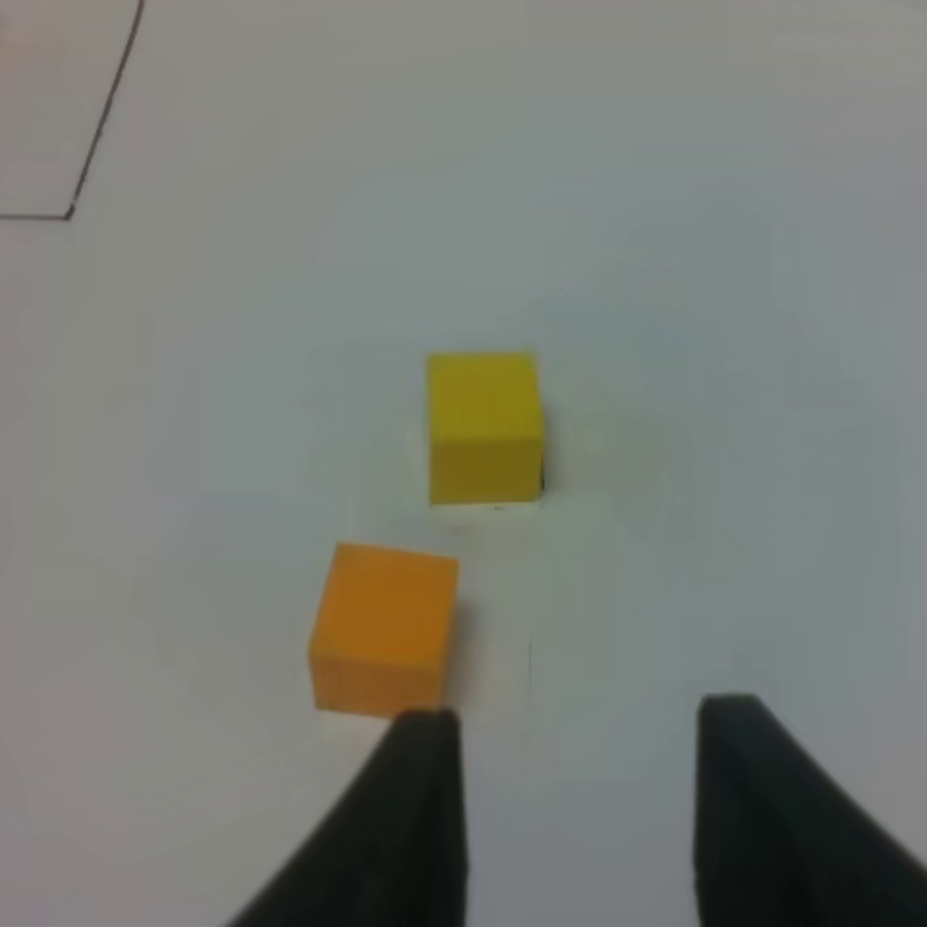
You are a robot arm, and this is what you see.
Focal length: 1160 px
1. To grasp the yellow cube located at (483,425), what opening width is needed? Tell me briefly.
Probably around 40 mm.
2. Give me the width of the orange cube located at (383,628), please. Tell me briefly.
Approximately 42 mm.
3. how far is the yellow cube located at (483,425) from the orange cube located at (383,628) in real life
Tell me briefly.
About 85 mm.
